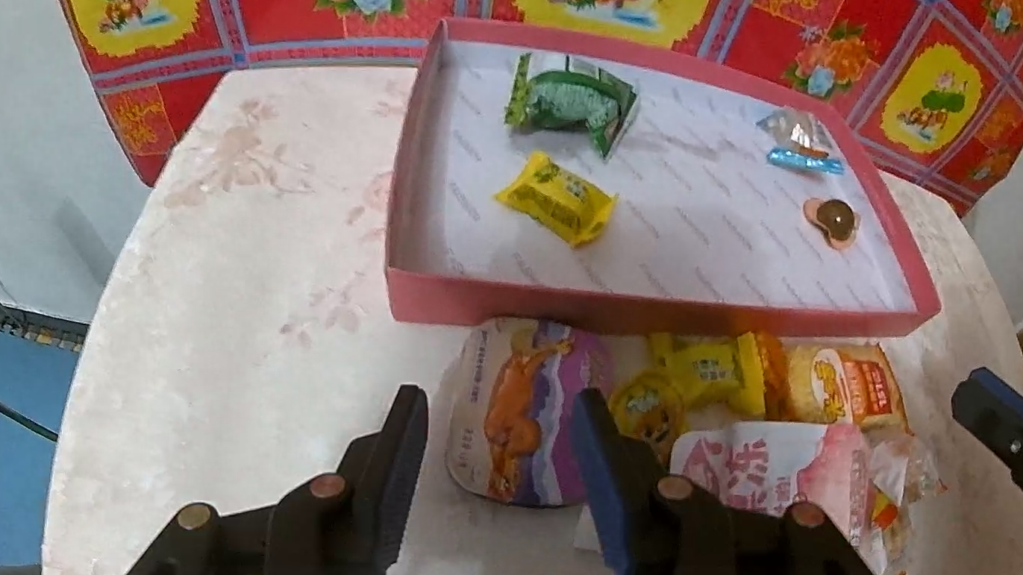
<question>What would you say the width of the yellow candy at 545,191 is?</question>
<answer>2.4 cm</answer>
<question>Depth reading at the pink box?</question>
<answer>19.7 cm</answer>
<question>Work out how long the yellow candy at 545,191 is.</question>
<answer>4.1 cm</answer>
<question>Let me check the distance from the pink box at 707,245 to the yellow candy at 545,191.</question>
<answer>8.4 cm</answer>
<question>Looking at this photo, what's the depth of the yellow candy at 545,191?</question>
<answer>17.7 cm</answer>
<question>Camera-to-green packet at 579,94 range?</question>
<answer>19.7 cm</answer>
